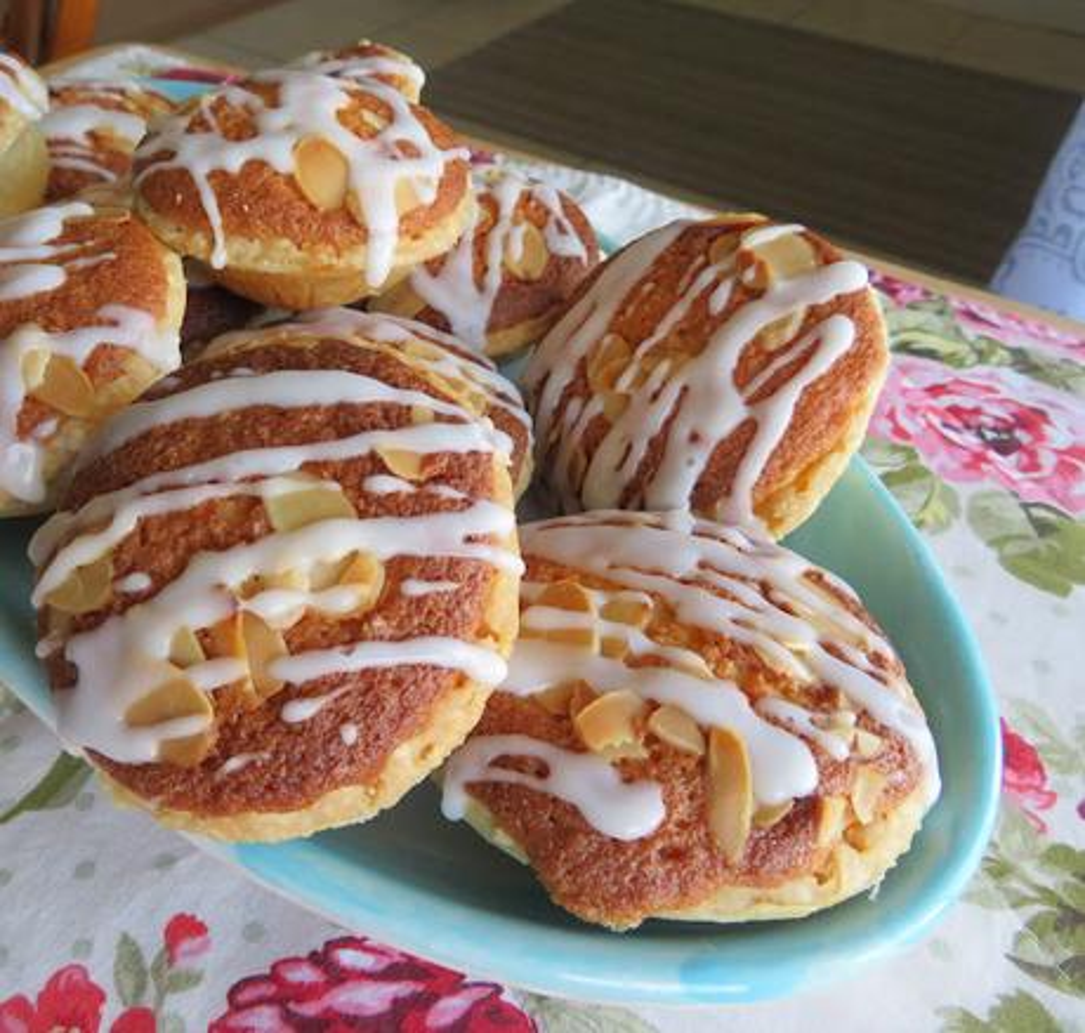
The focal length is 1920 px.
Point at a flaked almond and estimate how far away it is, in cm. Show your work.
Location: (730, 793)
Opposite edges: (725, 729), (732, 864)
Size in pixels = √((732 - 725)² + (864 - 729)²) = 135 px
Actual size ≈ 1.9 cm
Distance from the camera = focal length × actual size / size in pixels = 1920 × 1.9 / 135 = 27.0 cm
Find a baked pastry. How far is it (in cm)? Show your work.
Location: (281, 588)
Opposite edges: (135, 800), (423, 366)
Size in pixels = √((423 - 135)² + (800 - 366)²) = 521 px
Actual size ≈ 7.3 cm
Distance from the camera = focal length × actual size / size in pixels = 1920 × 7.3 / 521 = 26.9 cm
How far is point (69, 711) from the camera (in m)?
0.268
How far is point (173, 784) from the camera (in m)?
0.264
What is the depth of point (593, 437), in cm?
33.6
